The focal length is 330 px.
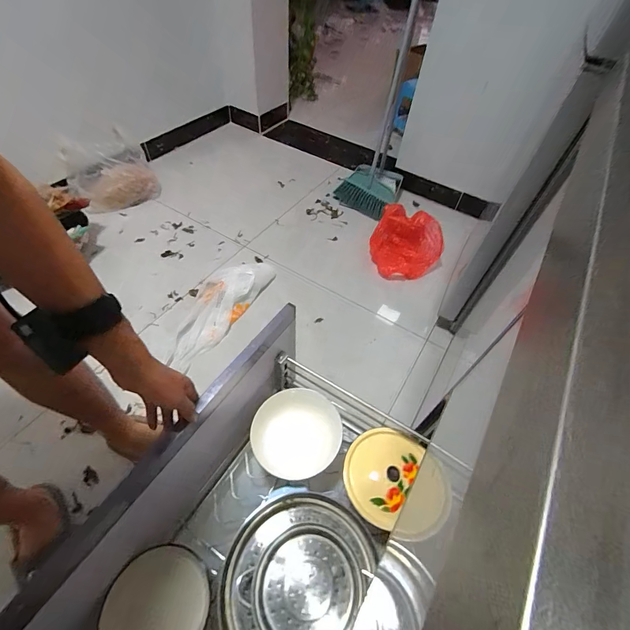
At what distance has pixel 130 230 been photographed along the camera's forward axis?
1.391m

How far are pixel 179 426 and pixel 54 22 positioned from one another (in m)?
1.638

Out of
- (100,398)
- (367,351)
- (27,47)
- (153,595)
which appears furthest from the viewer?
(27,47)

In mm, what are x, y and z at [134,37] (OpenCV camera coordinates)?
(-723, -1114, 1343)

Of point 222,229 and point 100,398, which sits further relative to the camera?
point 222,229

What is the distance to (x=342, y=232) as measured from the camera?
147.4 centimetres

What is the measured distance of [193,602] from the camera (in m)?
0.559

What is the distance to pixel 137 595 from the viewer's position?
1.827 ft

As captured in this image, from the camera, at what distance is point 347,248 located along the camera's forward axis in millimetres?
1411

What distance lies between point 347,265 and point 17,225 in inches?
44.10

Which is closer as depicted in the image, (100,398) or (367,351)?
(100,398)

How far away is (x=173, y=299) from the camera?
1.179m

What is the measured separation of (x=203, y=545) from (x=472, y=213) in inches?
63.50

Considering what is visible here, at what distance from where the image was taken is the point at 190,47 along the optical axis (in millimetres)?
1449

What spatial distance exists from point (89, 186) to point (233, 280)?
813mm

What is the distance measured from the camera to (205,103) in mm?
1595

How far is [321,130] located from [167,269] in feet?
4.548

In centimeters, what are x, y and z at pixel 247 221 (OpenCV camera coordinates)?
(-29.2, -40.8, 145.6)

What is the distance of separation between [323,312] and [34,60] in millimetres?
1453

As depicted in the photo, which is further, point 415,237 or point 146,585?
point 415,237

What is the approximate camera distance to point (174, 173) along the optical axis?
165.3 centimetres

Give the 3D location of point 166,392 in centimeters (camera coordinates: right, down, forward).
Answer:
(-19.9, 10.3, 44.9)

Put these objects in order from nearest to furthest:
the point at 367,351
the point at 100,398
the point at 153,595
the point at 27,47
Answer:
the point at 153,595, the point at 100,398, the point at 367,351, the point at 27,47
